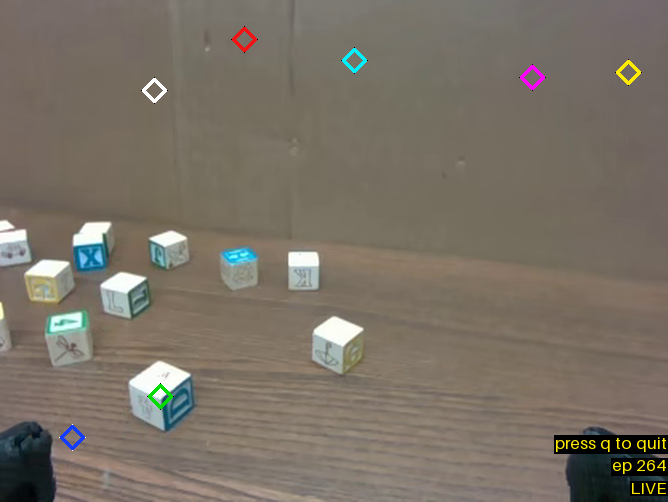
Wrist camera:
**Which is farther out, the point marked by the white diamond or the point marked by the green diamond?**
the point marked by the white diamond

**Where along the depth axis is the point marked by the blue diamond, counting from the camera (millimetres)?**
about 336 millimetres

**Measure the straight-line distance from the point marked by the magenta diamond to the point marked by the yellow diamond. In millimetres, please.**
about 90 millimetres

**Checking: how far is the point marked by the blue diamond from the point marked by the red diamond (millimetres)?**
about 435 millimetres

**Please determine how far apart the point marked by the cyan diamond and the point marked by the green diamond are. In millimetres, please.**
about 401 millimetres

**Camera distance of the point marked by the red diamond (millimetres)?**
about 574 millimetres

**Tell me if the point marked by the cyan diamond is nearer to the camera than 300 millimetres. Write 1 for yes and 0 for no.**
0

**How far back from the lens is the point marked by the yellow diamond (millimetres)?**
about 520 millimetres

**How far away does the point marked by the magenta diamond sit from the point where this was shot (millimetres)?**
about 538 millimetres

